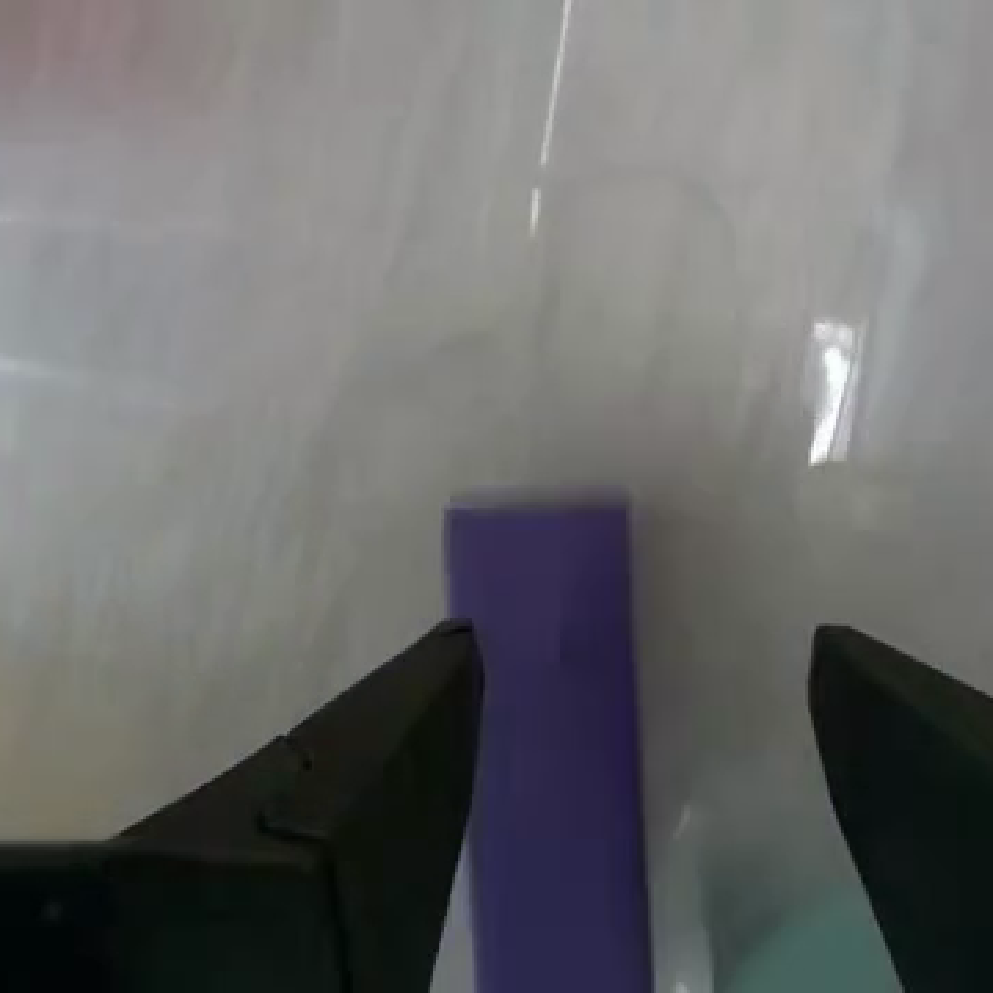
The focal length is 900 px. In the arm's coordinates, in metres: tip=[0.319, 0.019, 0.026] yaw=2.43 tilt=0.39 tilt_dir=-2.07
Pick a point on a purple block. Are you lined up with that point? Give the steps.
Purple block: at (547, 721)
Where the gripper would land: (650, 650)
Offset right in the picture ≈ -0.013 m
Offset up in the picture ≈ -0.009 m
Picture right, in the arm's axes = (cos(yaw), sin(yaw)) = (cos(2.43), sin(2.43)) = (-0.757, 0.653)
Picture up, in the arm's axes = (-sin(yaw), cos(yaw)) = (-0.653, -0.757)
Move = offset right × picture right + offset up × picture up = -0.013 × (-0.757, 0.653) + (-0.009) × (-0.653, -0.757) = (0.016, -0.002) m
Goal = tip + move = (0.319, 0.019) + (0.016, -0.002) = (0.335, 0.017) m
Distance to move = √(0.016² + (-0.002)²) = 0.016 m
Lined up (within 0.02 m)? 0.016 < 0.02, so yes
